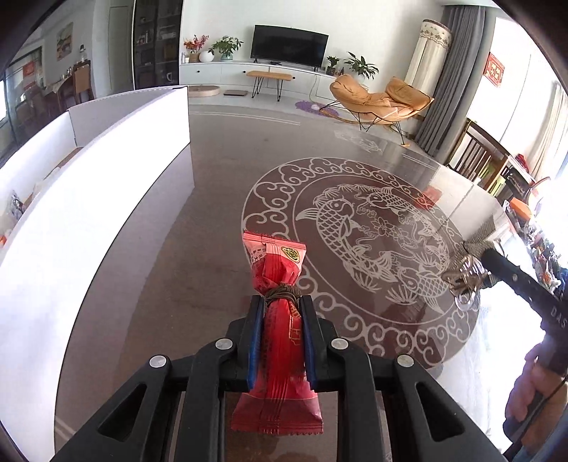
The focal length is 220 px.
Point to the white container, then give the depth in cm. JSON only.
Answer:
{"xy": [106, 185], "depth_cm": 14.7}

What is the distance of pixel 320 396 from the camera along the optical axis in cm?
13.5

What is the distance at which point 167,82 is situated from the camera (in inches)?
81.71

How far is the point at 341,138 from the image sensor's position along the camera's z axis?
40.9cm

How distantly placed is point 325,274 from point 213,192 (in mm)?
158

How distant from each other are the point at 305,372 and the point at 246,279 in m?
0.112

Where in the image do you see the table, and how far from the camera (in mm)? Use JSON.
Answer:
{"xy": [220, 185], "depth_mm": 257}

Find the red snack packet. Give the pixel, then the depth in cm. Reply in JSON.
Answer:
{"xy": [279, 320], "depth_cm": 10.5}

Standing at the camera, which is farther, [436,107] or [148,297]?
[436,107]

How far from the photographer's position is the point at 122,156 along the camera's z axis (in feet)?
0.518

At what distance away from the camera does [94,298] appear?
0.146m

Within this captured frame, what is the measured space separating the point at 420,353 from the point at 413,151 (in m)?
0.534

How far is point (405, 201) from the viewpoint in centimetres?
30.6

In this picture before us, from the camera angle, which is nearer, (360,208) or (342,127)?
(360,208)

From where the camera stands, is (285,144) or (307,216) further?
(285,144)

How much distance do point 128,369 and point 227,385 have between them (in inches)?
4.80

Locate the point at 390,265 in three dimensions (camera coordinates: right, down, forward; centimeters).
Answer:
(12.5, 2.1, 22.1)

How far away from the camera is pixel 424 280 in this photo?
0.215m

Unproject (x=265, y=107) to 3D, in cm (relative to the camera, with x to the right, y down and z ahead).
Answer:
(-12.7, -138.2, 185.6)

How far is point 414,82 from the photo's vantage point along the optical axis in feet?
5.386
